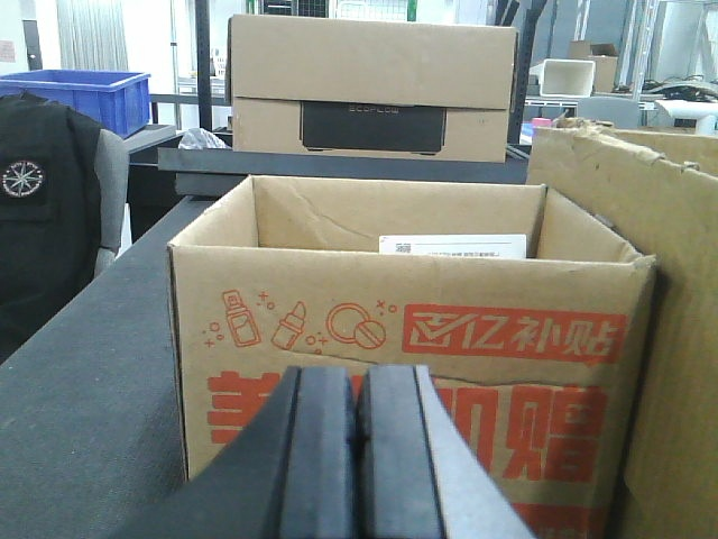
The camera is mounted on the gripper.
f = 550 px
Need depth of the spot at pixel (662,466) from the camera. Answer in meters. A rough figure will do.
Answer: The spot at pixel (662,466) sits about 0.22m away.
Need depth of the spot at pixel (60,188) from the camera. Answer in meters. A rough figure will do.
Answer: The spot at pixel (60,188) sits about 1.02m away.
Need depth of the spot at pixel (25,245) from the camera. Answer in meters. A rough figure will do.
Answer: The spot at pixel (25,245) sits about 0.99m away.
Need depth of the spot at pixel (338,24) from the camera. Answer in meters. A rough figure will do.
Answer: The spot at pixel (338,24) sits about 0.88m away.
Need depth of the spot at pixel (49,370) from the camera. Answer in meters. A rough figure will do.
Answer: The spot at pixel (49,370) sits about 0.44m away.
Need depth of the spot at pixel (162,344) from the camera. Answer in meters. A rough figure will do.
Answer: The spot at pixel (162,344) sits about 0.47m away.
